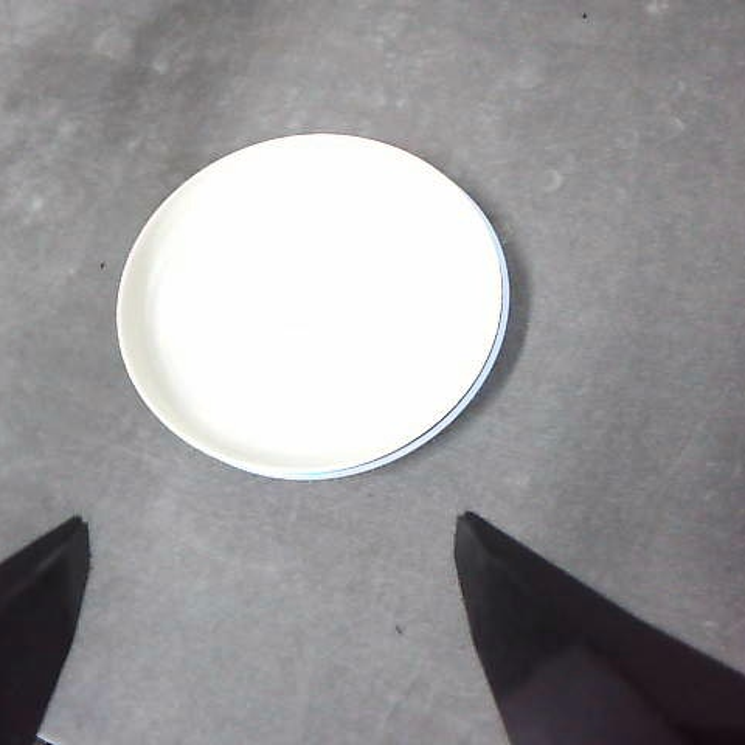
> What is the Euclidean distance from the gripper fingertips to the white plate at <312, 295>? Tell me briefly.
Close to 11.5 inches.
